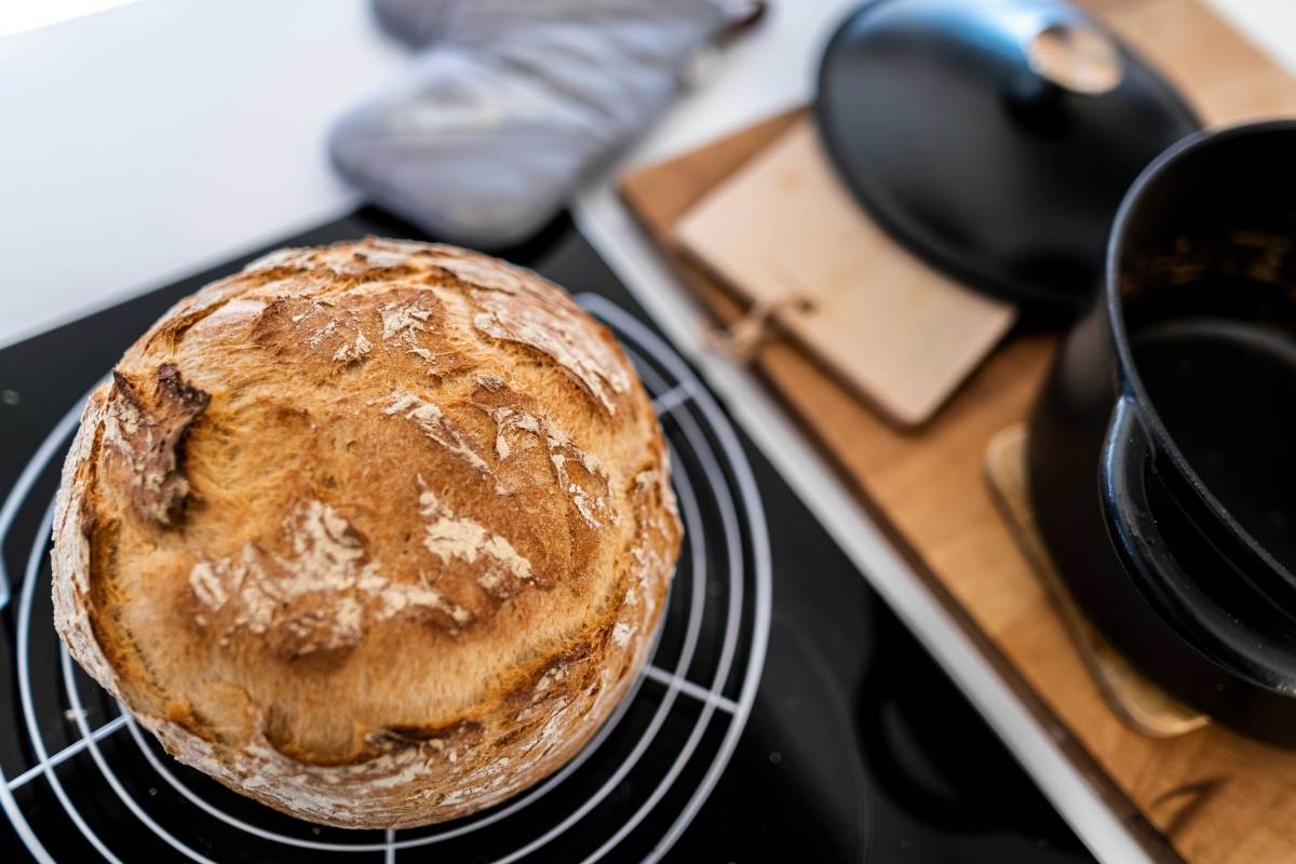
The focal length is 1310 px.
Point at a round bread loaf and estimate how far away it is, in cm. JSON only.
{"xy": [369, 528], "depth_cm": 44.5}
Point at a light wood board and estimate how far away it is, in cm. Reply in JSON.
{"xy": [841, 281], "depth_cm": 65.5}
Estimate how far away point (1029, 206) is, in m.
0.632
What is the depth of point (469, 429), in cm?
46.5
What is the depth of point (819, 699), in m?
0.575
